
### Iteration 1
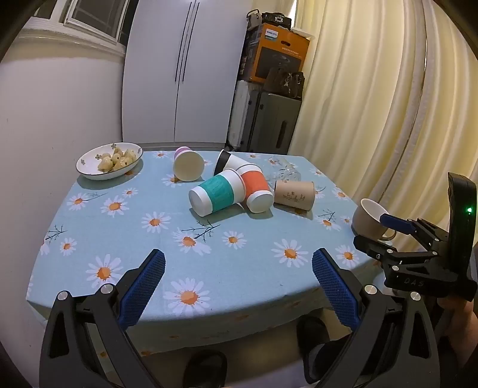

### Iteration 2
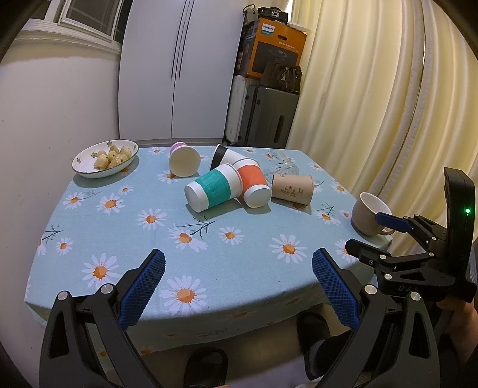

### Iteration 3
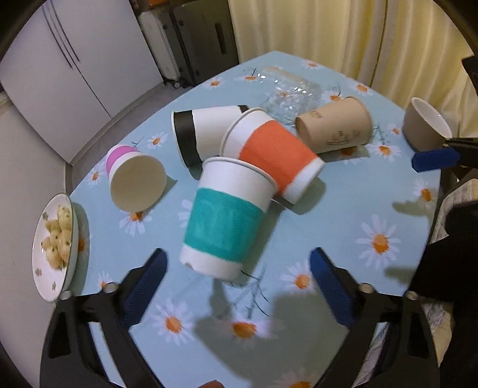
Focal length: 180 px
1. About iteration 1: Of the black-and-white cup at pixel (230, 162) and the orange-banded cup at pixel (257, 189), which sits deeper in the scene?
The black-and-white cup
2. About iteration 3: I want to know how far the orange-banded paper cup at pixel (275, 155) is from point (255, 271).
About 11.4 centimetres
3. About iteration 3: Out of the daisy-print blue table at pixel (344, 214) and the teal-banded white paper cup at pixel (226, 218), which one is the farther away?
The daisy-print blue table
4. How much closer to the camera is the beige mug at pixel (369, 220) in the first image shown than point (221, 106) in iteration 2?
119.7 centimetres
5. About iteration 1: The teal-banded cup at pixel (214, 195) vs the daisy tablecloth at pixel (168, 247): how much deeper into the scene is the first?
About 5.1 centimetres
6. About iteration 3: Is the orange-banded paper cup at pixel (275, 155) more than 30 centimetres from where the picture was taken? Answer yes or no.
No
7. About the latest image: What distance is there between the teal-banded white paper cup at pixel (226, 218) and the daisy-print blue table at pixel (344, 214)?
About 13.7 centimetres
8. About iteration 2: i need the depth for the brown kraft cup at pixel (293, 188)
About 38.0 centimetres
